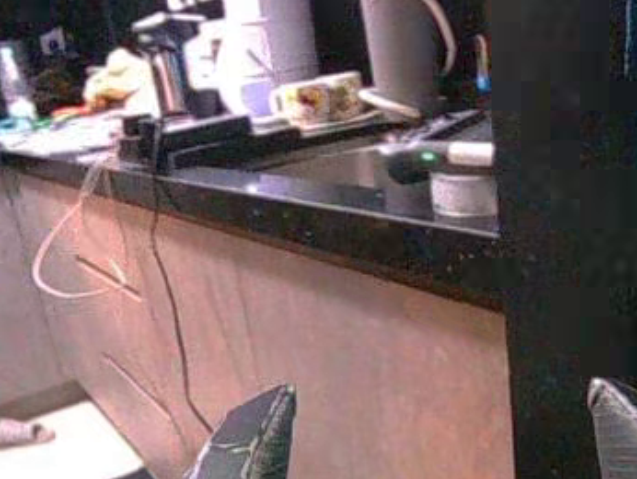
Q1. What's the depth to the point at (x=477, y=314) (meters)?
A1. 0.573

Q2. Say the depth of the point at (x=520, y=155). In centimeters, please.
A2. 40.2

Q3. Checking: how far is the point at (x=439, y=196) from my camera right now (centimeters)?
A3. 63.2

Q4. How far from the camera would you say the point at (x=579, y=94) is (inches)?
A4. 14.2

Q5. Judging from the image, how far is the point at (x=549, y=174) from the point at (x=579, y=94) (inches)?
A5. 1.7

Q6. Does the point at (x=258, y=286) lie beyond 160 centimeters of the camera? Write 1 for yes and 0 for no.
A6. 0

